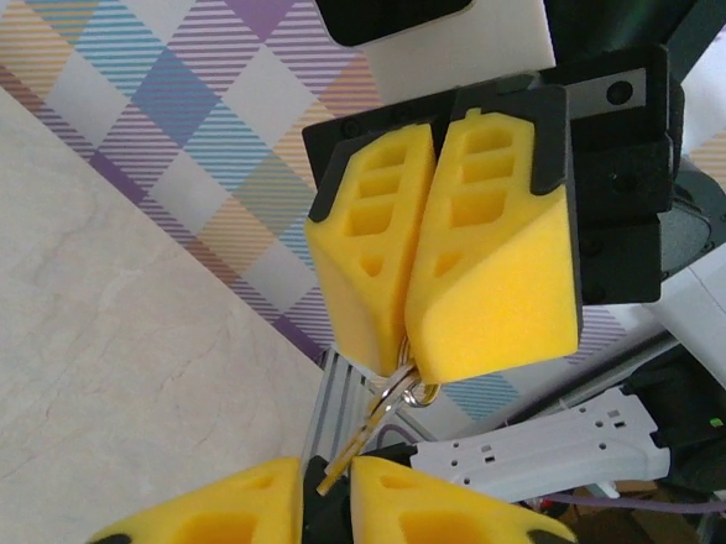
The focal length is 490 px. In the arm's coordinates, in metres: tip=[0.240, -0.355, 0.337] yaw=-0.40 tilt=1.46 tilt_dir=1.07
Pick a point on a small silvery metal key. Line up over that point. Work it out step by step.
Small silvery metal key: pixel (388, 398)
Going straight down, the gripper lands at: (327, 482)
Offset right in the picture ≈ -0.003 m
Offset up in the picture ≈ 0.005 m
Picture right, in the arm's axes = (cos(yaw), sin(yaw)) = (cos(-0.40), sin(-0.40)) = (0.921, -0.389)
Picture up, in the arm's axes = (-sin(yaw), cos(yaw)) = (0.389, 0.921)
Move = offset right · picture right + offset up · picture up = -0.003 · (0.921, -0.389) + 0.005 · (0.389, 0.921) = (-0.001, 0.006) m
Goal = tip + move = (0.240, -0.355) + (-0.001, 0.006) = (0.239, -0.349) m
Length of the move = √((-0.001)² + 0.006²) = 0.006 m
Lined up already (within 0.02 m)? 0.006 < 0.02, so yes
